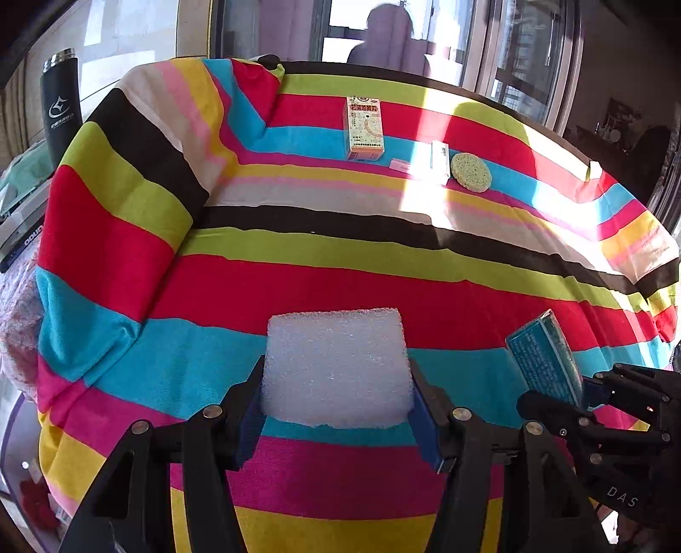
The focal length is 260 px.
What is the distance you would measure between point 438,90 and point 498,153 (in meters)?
0.16

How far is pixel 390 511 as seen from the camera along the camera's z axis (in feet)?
0.31

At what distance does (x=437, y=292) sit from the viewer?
0.20 metres

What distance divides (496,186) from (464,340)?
0.38 metres

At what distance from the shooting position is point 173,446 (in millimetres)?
60

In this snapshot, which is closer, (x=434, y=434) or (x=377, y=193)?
(x=434, y=434)

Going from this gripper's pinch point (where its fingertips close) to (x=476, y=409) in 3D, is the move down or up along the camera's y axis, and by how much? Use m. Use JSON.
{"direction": "down", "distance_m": 0.036}

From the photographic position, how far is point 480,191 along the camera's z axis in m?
0.36

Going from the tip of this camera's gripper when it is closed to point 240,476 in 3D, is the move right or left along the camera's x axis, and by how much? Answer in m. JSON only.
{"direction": "left", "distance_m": 0.047}

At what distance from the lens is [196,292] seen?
17.3cm

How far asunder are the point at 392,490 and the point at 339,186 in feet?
1.00

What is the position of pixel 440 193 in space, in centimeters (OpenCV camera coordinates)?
(14.5, -14.0, 33.0)

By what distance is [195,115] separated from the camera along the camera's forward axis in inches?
8.05

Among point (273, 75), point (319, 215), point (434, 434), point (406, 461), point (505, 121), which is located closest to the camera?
point (434, 434)

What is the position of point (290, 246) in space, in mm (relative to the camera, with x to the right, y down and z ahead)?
(-39, -39, 218)

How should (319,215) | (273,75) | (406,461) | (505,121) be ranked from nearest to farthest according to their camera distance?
(406,461)
(319,215)
(273,75)
(505,121)

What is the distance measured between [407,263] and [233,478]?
0.20 meters

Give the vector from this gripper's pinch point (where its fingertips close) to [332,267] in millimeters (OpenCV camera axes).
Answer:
(-3, -55, 75)

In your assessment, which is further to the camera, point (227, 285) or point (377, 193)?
point (377, 193)

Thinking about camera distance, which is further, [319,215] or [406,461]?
[319,215]

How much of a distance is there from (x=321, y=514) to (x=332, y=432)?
0.149 ft

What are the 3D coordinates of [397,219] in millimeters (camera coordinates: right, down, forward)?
(64, -77, 264)

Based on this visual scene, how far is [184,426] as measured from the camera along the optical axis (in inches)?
2.49

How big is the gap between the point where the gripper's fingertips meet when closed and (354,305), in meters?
0.06

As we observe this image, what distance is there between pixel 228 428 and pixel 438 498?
0.11 meters

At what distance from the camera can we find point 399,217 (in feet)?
0.88

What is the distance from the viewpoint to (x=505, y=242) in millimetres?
267
